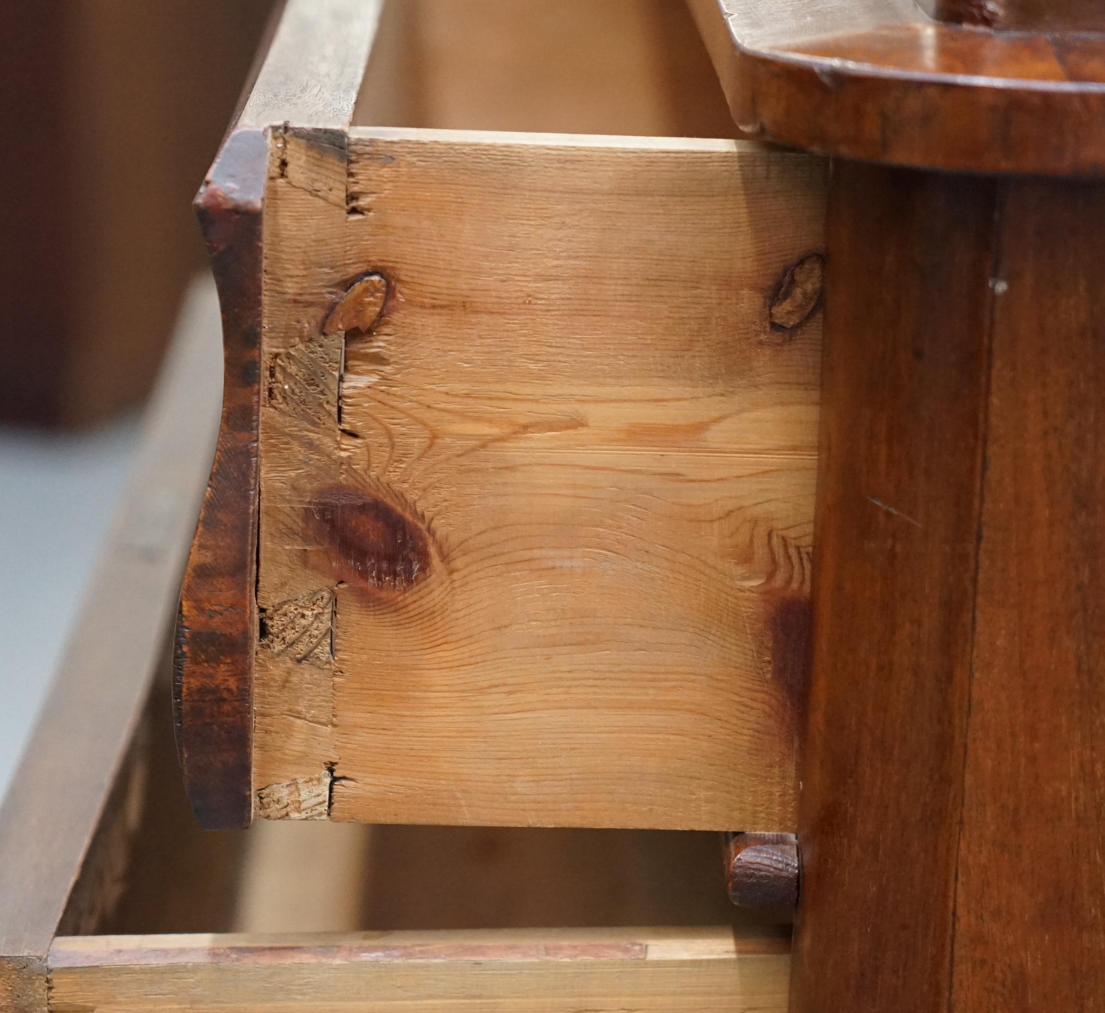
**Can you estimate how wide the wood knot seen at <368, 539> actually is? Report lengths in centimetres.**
2.2 cm

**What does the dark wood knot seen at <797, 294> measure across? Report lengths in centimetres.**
1.1 cm

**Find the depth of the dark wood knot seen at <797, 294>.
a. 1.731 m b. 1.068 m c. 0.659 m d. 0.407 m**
d.

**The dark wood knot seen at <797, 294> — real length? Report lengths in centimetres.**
2.0 cm

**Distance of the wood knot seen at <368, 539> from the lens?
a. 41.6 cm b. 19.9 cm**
a.

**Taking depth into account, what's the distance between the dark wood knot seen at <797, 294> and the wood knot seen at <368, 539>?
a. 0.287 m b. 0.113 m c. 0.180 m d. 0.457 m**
b.

